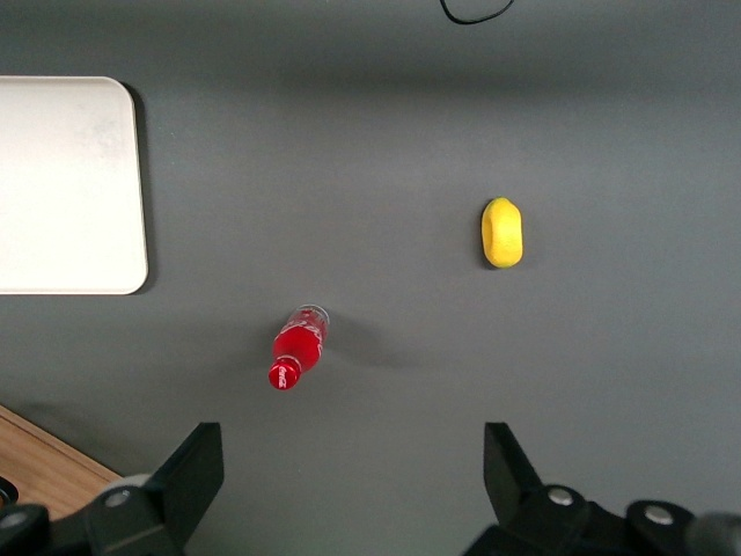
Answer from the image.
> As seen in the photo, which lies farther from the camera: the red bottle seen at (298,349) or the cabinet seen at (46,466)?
cabinet
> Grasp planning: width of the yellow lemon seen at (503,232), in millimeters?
50
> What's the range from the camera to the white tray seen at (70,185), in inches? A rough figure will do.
22
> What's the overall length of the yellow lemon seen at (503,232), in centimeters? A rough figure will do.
9
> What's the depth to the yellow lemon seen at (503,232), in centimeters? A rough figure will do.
53
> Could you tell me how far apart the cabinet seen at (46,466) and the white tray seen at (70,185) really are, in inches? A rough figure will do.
14
